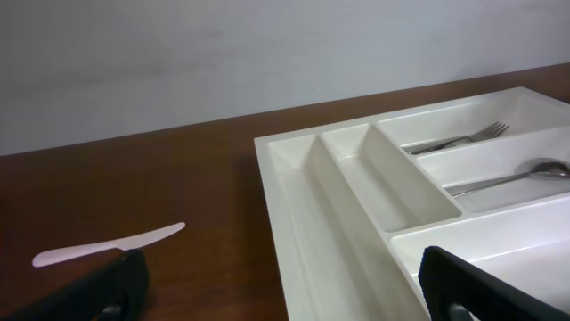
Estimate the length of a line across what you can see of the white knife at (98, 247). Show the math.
Actual span ≈ 17.0 cm
Endpoints: (32, 262), (179, 230)
Apparent span = sqrt((179 - 32)^2 + (262 - 230)^2) = 150 px
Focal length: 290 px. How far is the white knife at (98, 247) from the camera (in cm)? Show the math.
Depth = focal length * actual span / apparent span = 290 * 17.0 / 150 = 32.9 cm
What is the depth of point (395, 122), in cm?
42.5
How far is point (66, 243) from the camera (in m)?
0.358
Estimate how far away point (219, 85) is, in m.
0.586
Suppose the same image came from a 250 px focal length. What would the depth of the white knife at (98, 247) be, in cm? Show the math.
Depth = focal length * actual span / apparent span = 250 * 17.0 / 150 = 28.3 cm
